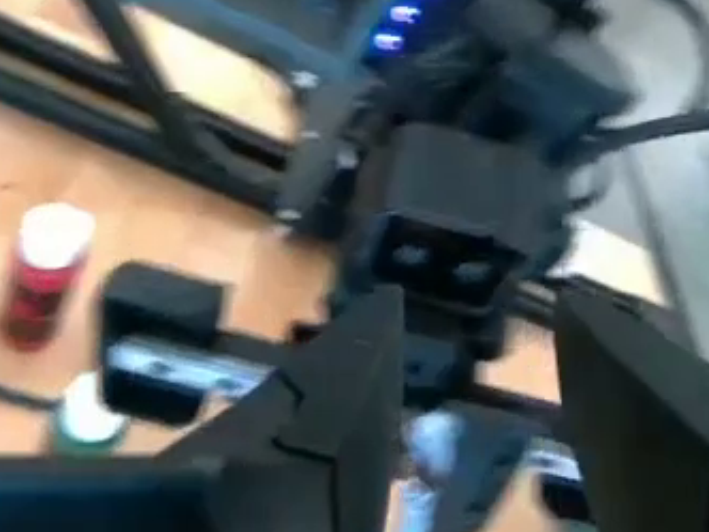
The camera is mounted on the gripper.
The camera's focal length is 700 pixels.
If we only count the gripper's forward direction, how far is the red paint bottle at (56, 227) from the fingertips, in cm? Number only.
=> 22.4
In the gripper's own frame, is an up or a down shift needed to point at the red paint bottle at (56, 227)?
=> down
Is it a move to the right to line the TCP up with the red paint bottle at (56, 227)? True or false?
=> False
